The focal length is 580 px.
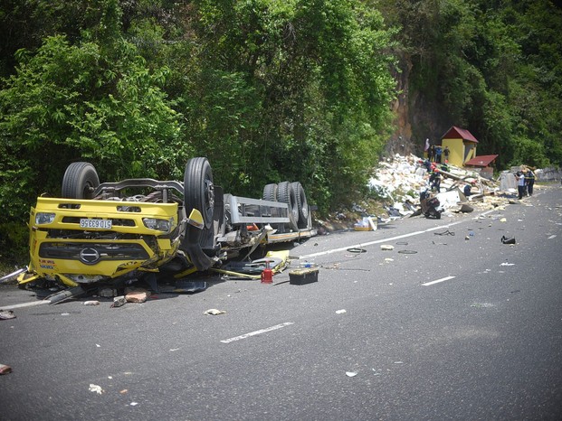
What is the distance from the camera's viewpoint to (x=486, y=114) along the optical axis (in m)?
54.1

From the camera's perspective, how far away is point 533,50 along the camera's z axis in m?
58.2

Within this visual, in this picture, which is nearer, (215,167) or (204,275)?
(204,275)

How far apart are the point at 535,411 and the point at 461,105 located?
4943cm

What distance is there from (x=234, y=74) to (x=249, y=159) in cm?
249

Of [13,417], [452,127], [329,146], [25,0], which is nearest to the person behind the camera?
[13,417]

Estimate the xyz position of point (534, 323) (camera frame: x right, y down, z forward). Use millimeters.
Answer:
(2803, 1257, 6430)

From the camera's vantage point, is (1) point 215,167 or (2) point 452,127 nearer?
(1) point 215,167

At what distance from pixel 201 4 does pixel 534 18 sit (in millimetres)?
36464

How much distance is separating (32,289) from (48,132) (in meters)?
3.31

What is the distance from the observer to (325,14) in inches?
631

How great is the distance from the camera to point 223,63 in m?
16.6

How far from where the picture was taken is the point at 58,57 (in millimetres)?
9984

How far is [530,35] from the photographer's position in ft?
177

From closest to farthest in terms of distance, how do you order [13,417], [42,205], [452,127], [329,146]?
[13,417] → [42,205] → [329,146] → [452,127]

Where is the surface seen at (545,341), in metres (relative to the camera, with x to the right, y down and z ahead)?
(2.62, 1.30, 5.76)

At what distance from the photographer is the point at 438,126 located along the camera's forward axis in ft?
167

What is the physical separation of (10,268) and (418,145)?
135 feet

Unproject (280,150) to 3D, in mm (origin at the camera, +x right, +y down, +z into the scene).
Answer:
(-28, -1810, 17346)

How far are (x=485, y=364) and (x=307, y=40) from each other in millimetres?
13419

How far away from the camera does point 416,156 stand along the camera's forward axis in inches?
1703

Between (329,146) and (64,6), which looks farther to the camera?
(329,146)

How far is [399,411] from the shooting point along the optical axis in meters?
4.02
